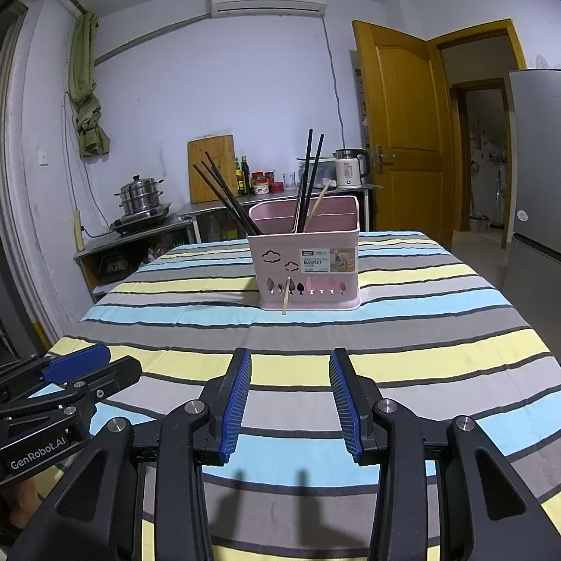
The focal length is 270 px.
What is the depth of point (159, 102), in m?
1.310
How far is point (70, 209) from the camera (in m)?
1.079
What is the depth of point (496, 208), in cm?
288.5
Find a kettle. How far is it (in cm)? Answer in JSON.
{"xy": [348, 170], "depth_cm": 139.2}
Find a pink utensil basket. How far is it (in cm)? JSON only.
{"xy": [319, 258], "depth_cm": 33.3}
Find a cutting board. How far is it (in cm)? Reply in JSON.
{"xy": [221, 149], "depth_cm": 152.4}
